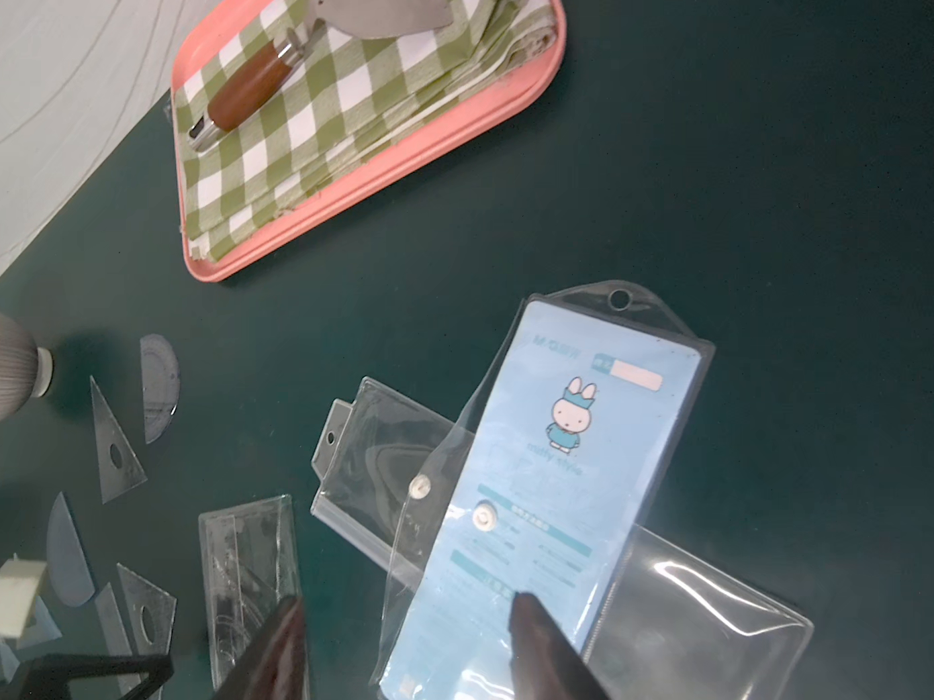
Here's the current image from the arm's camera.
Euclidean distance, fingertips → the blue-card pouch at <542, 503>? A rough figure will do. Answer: The blue-card pouch at <542, 503> is located 14 centimetres from the end effector's fingertips.
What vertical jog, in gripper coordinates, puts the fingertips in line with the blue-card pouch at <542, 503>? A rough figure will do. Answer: The gripper's vertical error to the blue-card pouch at <542, 503>, expressed in its own frame, is 6 centimetres down.
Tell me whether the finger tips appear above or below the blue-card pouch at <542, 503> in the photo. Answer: The finger tips appear below the blue-card pouch at <542, 503> in the photo.
